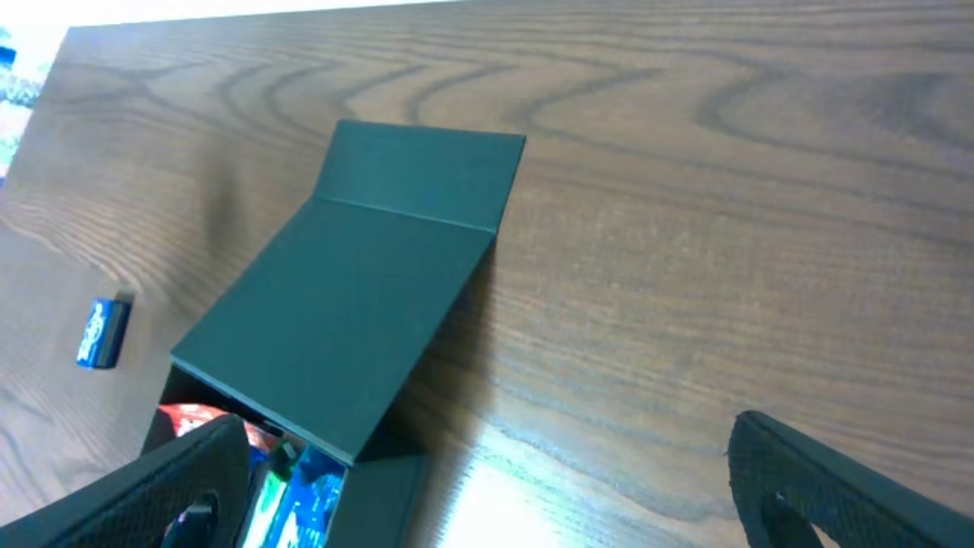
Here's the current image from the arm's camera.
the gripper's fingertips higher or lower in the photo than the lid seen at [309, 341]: lower
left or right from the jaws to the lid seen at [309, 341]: left
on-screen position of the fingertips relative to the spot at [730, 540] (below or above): above
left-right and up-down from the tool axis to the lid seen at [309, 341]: 12cm to the left, then 12cm down
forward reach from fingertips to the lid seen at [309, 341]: 22cm
